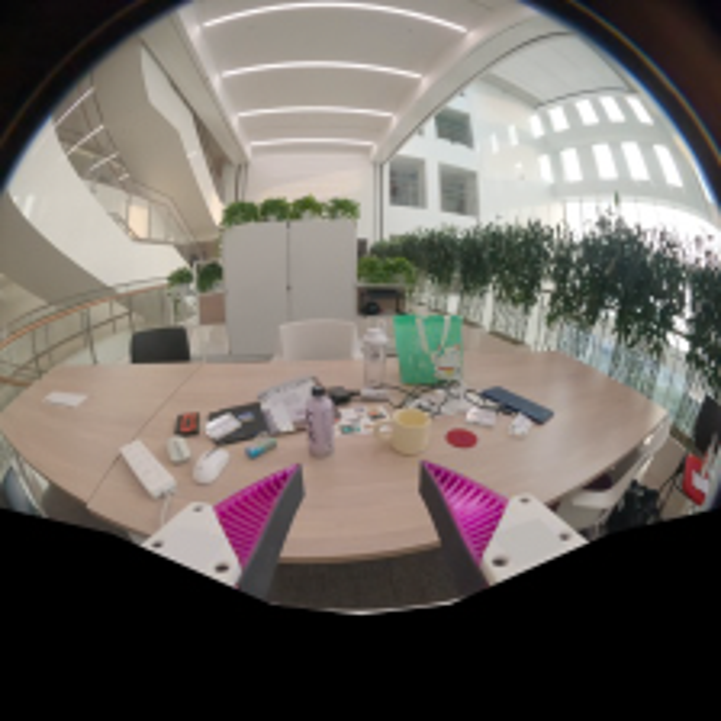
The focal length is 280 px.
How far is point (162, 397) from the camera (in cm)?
87.5
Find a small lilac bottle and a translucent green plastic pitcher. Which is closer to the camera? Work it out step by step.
Small lilac bottle: pixel (320, 423), depth: about 60.5 cm
Translucent green plastic pitcher: pixel (429, 346), depth: about 102.1 cm
Compare the depths: 60.5 < 102.1
Closer to the camera: small lilac bottle
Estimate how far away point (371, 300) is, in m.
3.518
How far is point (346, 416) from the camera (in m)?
0.831
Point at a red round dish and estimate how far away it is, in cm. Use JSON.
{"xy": [461, 436], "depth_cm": 72.3}
